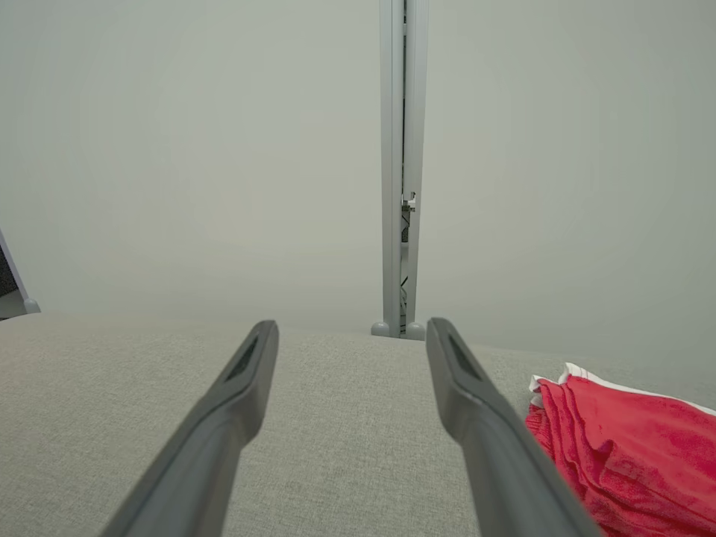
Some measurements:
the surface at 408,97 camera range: 616 mm.
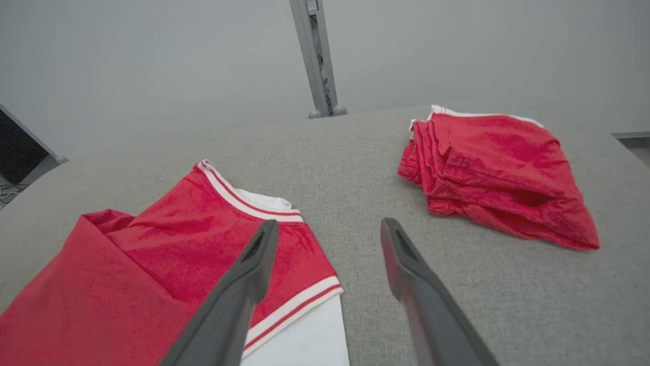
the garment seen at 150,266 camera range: 207 mm.
